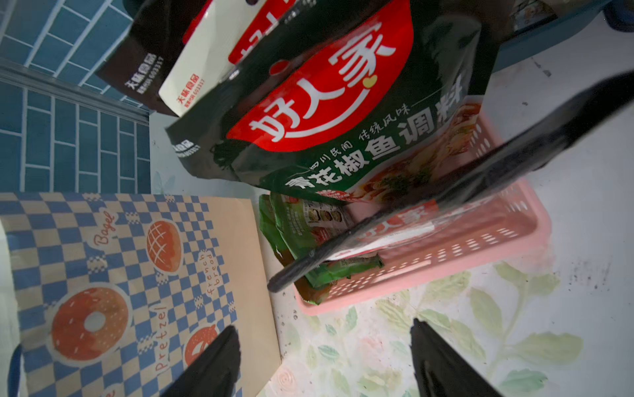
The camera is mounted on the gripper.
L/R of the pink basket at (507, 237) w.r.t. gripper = right
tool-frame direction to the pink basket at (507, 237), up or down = down
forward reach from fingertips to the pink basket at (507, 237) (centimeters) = 9.9
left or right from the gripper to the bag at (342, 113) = right
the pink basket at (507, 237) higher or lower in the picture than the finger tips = higher
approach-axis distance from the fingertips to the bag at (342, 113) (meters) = 0.082
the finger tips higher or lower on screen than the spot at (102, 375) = higher
